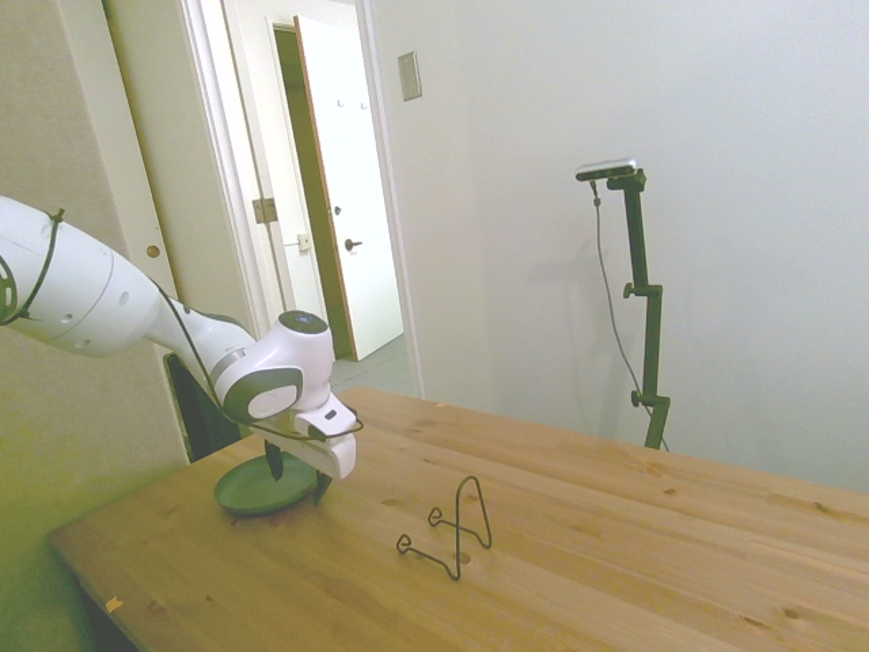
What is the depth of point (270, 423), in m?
0.86
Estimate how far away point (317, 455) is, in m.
0.83
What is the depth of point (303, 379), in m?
0.73
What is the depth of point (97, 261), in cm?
49.1
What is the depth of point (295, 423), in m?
0.79
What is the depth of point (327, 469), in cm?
82.9
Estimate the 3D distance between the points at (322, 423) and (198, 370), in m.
0.19
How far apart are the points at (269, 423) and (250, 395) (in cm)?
19.5
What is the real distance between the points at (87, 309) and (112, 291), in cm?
2.6
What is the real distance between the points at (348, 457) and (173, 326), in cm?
31.4
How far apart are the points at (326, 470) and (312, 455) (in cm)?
3.2
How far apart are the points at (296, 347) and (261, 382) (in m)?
0.07
